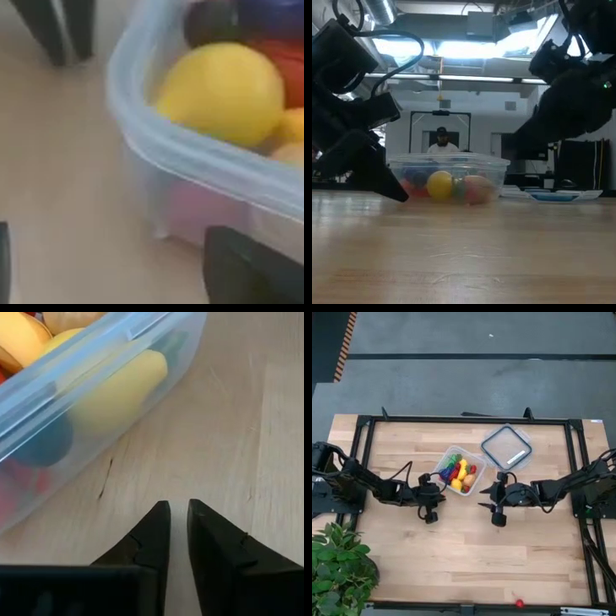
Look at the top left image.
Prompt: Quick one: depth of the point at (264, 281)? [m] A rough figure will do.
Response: 0.08

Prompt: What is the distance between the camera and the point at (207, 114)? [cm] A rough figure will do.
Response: 20

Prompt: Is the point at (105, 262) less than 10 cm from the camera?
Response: no

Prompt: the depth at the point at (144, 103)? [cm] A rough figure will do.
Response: 16

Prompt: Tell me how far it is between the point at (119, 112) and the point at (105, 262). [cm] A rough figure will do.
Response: 7

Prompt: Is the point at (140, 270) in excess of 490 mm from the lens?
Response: no

